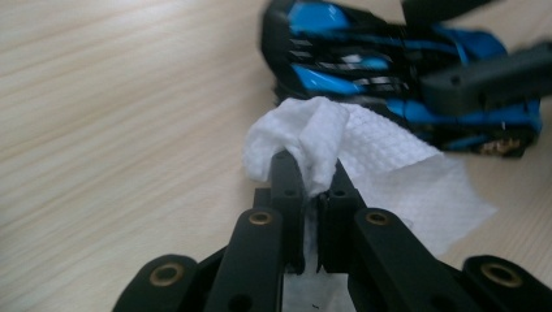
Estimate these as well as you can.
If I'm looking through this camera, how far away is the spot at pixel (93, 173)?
0.11 metres
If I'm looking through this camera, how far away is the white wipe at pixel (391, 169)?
0.10 metres
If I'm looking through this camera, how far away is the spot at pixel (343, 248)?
0.07 metres
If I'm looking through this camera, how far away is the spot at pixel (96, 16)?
0.14 metres
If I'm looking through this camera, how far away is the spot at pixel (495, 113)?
0.13 metres
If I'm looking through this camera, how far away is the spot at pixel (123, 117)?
0.12 metres
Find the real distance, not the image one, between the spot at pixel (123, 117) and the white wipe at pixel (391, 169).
0.11 metres
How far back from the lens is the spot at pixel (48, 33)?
0.13 metres
